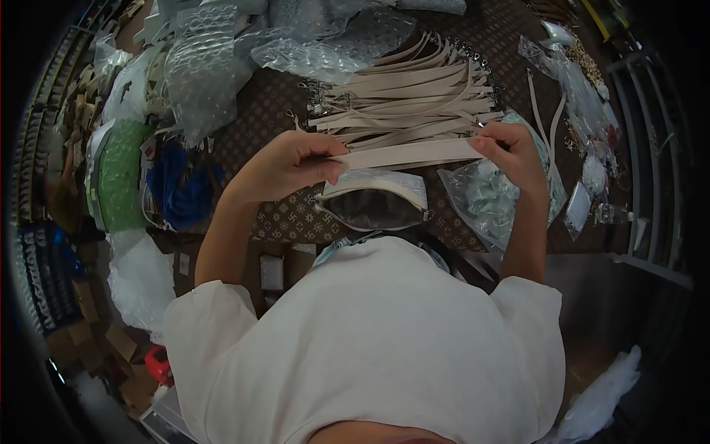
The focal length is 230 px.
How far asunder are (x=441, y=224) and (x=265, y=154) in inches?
17.88

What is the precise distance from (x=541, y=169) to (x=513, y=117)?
0.376 m

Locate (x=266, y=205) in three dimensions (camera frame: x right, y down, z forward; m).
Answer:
(-0.235, -0.047, 0.580)

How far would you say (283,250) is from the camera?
1346 mm

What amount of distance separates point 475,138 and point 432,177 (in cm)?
32.8

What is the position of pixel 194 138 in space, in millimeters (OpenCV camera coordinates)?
(-455, -240, 496)

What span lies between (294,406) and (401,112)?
54.8 cm

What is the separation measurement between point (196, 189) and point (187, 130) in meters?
0.189

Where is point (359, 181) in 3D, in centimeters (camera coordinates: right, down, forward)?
(1.0, -7.5, 40.7)

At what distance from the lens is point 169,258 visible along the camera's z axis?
2.236ft

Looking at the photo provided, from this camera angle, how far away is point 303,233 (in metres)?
0.576

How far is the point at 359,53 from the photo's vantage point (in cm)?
43.8

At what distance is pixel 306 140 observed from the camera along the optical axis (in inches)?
8.14

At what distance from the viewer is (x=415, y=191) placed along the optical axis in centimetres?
42.6

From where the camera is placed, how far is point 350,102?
1.591 feet

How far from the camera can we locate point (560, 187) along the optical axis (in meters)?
0.434

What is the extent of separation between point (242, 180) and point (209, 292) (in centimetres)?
15.3

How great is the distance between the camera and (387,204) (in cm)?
41.9
